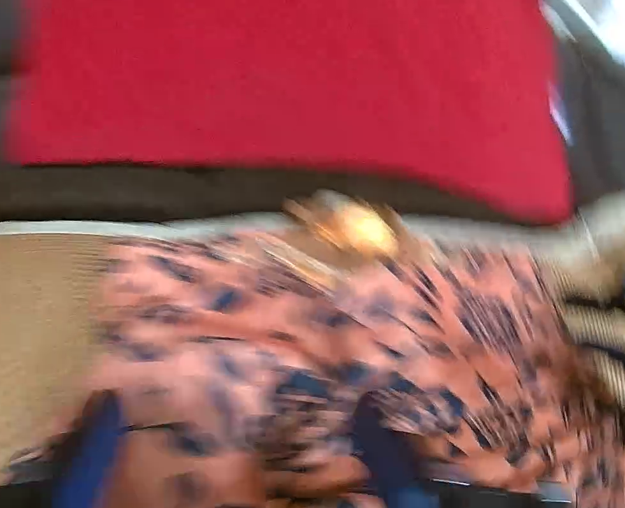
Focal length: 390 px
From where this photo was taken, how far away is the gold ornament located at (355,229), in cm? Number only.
32.8
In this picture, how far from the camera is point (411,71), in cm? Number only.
41.0
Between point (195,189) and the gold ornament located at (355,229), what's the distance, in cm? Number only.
16.3
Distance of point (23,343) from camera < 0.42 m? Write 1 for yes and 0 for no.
1
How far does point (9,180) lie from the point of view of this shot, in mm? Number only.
300
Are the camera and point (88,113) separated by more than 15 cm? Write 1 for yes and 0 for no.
1
